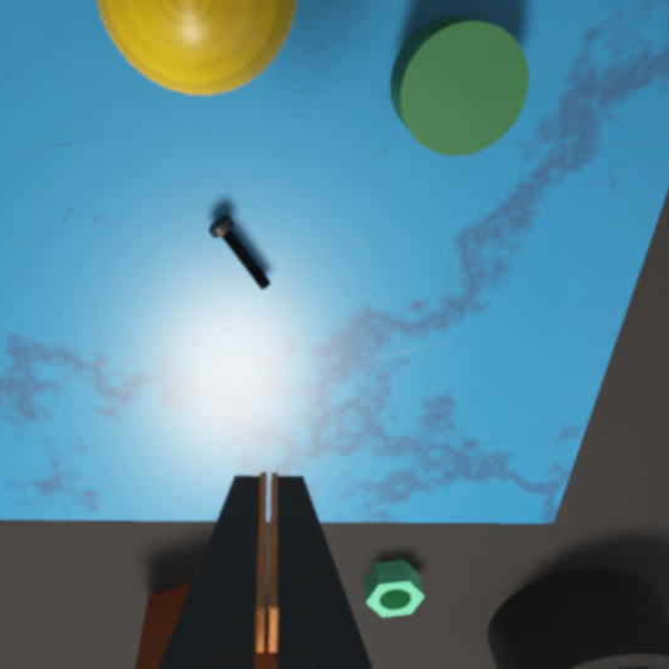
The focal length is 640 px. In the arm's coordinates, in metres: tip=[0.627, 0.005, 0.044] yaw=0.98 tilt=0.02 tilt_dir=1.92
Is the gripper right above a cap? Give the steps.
Cap: pixel (459, 84)
Spot straight below the gripper: (268, 283)
Gap right in the image ≈ 0.057 m
Gap up in the image ≈ 0.077 m
Image right, in the arm's axes = (cos(yaw), sin(yaw)) = (cos(0.98), sin(0.98)) = (0.557, 0.830)
Image up, in the arm's axes = (-sin(yaw), cos(yaw)) = (-0.830, 0.557)
Move = gap right * image right + gap up * image up = 0.057 * (0.557, 0.830) + 0.077 * (-0.830, 0.557) = (-0.032, 0.090) m
New position = tip + move = (0.627, 0.005) + (-0.032, 0.090) = (0.595, 0.095) m
Length of the move = sqrt((-0.032)^2 + 0.090^2) = 0.096 m
Lined up (within 0.02 m)? 0.096 >= 0.02, so no
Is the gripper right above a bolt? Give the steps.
Bolt: pixel (238, 249)
Spot straight below the gripper: (268, 283)
Gap right in the image ≈ -0.010 m
Gap up in the image ≈ 0.017 m
Image right, in the arm's axes = (cos(yaw), sin(yaw)) = (cos(0.98), sin(0.98)) = (0.557, 0.830)
Image up, in the arm's axes = (-sin(yaw), cos(yaw)) = (-0.830, 0.557)
Move = gap right * image right + gap up * image up = -0.010 * (0.557, 0.830) + 0.017 * (-0.830, 0.557) = (-0.020, 0.001) m
New position = tip + move = (0.627, 0.005) + (-0.020, 0.001) = (0.607, 0.006) m
Length of the move = sqrt((-0.020)^2 + 0.001^2) = 0.02002 m
Lined up (within 0.02 m)? 0.02002 >= 0.02, so no
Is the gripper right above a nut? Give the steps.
Nut: pixel (392, 579)
Spot straight below the gripper: (268, 283)
Gap right in the image ≈ 0.064 m
Gap up in the image ≈ -0.158 m
Image right, in the arm's axes = (cos(yaw), sin(yaw)) = (cos(0.98), sin(0.98)) = (0.557, 0.830)
Image up, in the arm's axes = (-sin(yaw), cos(yaw)) = (-0.830, 0.557)
Move = gap right * image right + gap up * image up = 0.064 * (0.557, 0.830) + (-0.158) * (-0.830, 0.557) = (0.167, -0.035) m
New position = tip + move = (0.627, 0.005) + (0.167, -0.035) = (0.794, -0.030) m
Length of the move = sqrt(0.167^2 + (-0.035)^2) = 0.171 m
Lined up (within 0.02 m)? 0.171 >= 0.02, so no
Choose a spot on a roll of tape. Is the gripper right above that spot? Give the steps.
Roll of tape: pixel (587, 625)
Spot straight below the gripper: (268, 283)
Gap right in the image ≈ 0.157 m
Gap up in the image ≈ -0.167 m
Image right, in the arm's axes = (cos(yaw), sin(yaw)) = (cos(0.98), sin(0.98)) = (0.557, 0.830)
Image up, in the arm's axes = (-sin(yaw), cos(yaw)) = (-0.830, 0.557)
Move = gap right * image right + gap up * image up = 0.157 * (0.557, 0.830) + (-0.167) * (-0.830, 0.557) = (0.226, 0.037) m
New position = tip + move = (0.627, 0.005) + (0.226, 0.037) = (0.853, 0.042) m
Length of the move = sqrt(0.226^2 + 0.037^2) = 0.229 m
Lined up (within 0.02 m)? 0.229 >= 0.02, so no
